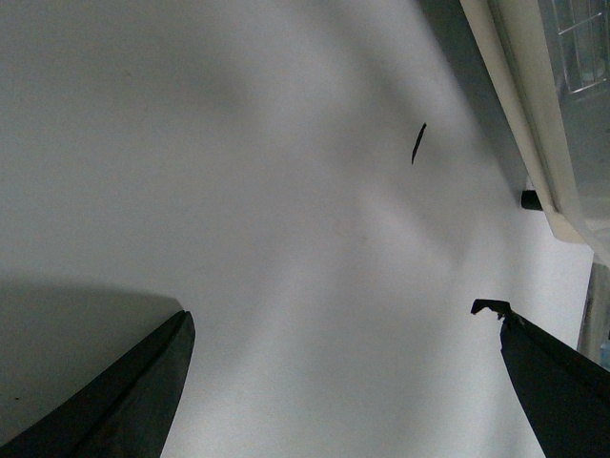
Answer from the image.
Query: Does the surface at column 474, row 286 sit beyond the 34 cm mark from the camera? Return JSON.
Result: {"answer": false}
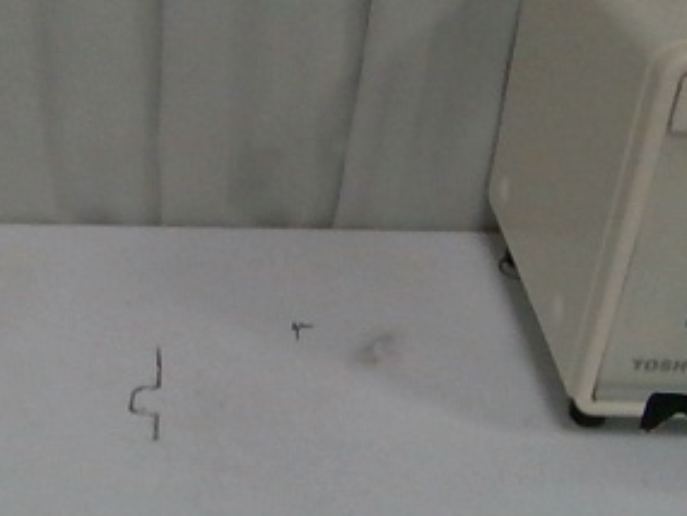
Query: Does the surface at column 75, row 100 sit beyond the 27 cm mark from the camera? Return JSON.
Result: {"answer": true}
